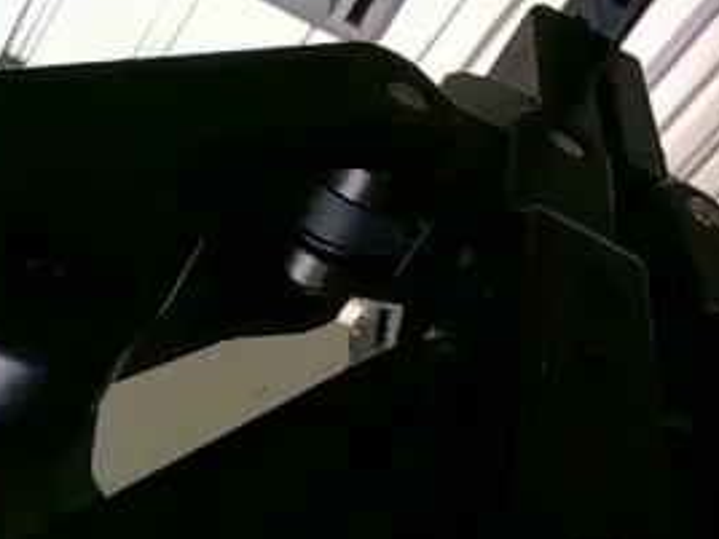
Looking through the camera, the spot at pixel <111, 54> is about 39.0 cm away.
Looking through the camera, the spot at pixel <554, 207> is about 10.2 cm away.
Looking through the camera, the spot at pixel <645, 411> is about 7.9 cm away.
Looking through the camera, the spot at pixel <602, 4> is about 15.3 cm away.
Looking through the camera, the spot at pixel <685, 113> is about 38.9 cm away.
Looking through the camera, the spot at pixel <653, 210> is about 11.7 cm away.
